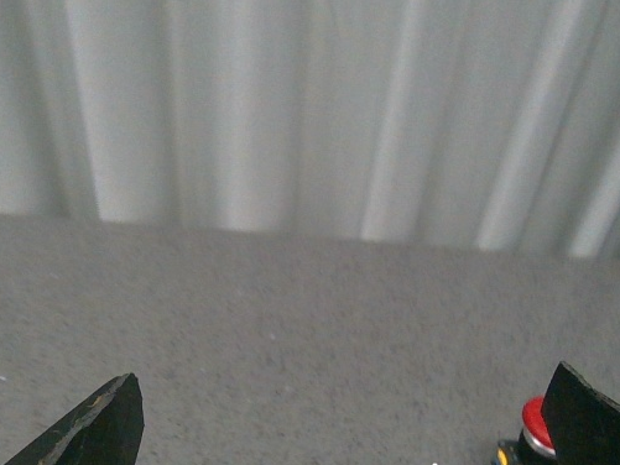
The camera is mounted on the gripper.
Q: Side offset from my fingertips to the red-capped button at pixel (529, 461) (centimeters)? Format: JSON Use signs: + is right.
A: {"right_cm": 13.5}
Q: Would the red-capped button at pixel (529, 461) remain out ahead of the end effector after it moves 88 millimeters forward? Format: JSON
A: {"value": true}
